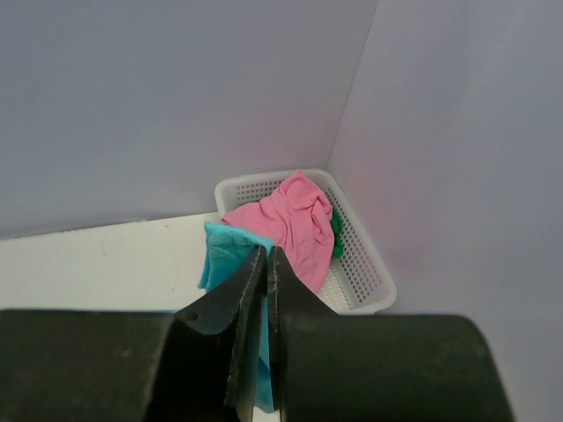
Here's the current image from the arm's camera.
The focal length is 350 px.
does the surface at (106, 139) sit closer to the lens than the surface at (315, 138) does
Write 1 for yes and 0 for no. 1
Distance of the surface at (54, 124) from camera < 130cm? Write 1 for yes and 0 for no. 1
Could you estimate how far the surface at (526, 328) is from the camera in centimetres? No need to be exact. Estimated at 39cm.
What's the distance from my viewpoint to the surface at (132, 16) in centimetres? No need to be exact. 46cm, roughly.
